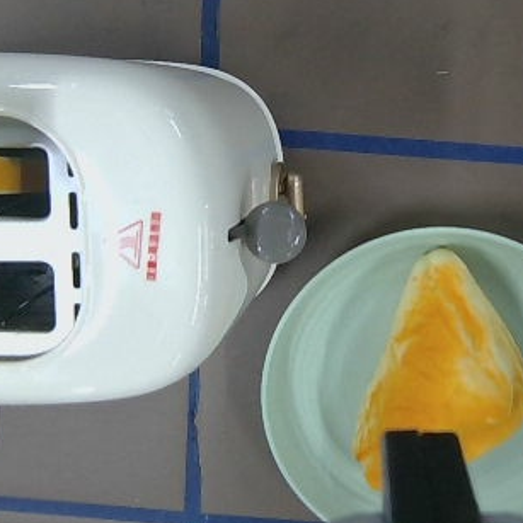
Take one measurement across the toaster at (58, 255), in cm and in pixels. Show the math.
True size ≈ 12.8 cm
Edge pixels: (58, 57), (58, 402)
Size in pixels = 402 - 57 = 345 px
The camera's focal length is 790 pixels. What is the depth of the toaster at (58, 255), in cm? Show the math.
Distance from the camera = focal length × true size / size in pixels = 790 × 12.8 / 345 = 29.3 cm
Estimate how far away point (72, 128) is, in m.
0.275
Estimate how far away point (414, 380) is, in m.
0.414
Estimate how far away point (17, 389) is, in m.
0.291
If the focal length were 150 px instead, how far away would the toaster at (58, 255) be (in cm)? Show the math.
Distance from the camera = focal length × true size / size in pixels = 150 × 12.8 / 345 = 5.6 cm
